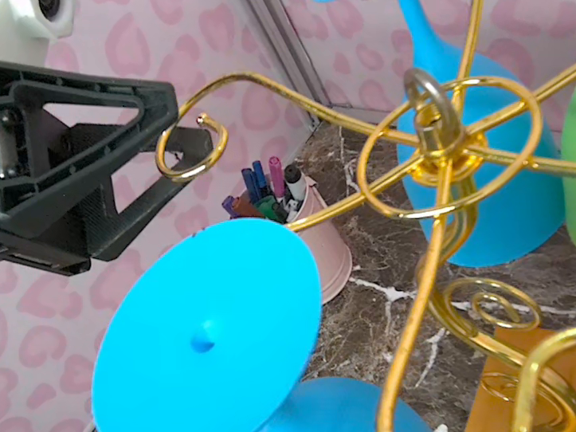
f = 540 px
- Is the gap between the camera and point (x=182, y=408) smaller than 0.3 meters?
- Yes.
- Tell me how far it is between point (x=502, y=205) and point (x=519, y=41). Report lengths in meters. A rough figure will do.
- 0.32 meters.
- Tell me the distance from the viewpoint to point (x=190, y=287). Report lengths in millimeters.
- 163 millimeters.
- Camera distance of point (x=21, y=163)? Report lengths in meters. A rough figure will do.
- 0.22 meters.
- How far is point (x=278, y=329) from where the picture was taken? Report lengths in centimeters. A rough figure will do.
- 14 centimeters.
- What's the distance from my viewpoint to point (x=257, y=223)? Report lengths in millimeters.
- 163 millimeters.
